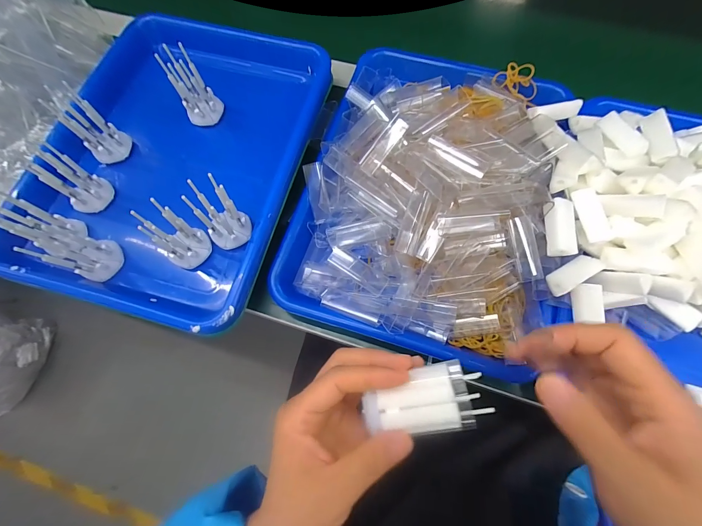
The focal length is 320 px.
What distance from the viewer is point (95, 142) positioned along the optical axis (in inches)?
12.54

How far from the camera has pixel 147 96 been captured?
0.368 metres

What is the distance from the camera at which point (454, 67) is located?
368mm

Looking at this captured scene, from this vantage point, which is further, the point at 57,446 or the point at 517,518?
the point at 57,446

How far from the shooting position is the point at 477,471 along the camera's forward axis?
0.335 m

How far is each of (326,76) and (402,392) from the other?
0.342 m

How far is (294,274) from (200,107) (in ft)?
0.682

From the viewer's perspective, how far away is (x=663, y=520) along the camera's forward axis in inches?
5.68

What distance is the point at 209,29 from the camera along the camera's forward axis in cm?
35.6

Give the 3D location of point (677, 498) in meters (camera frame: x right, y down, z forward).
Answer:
(0.149, 0.108, 0.145)

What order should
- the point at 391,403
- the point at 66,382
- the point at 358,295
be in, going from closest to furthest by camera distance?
the point at 391,403 < the point at 358,295 < the point at 66,382

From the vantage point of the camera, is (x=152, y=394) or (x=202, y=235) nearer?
(x=202, y=235)

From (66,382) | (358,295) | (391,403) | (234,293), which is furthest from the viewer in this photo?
(66,382)

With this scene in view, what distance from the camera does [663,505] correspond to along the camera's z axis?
0.144 metres

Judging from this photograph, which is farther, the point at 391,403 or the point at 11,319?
the point at 11,319

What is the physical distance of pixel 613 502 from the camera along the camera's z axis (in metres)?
0.155

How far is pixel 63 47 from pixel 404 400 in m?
0.566

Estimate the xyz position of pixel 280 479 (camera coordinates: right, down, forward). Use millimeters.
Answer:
(-43, 131, 191)

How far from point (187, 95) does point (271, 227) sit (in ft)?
0.551

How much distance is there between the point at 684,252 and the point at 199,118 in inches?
18.25

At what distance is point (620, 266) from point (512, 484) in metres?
0.248

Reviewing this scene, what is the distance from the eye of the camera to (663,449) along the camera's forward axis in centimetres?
15.0

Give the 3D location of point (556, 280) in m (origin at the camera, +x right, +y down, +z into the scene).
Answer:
(0.161, 0.014, 0.247)
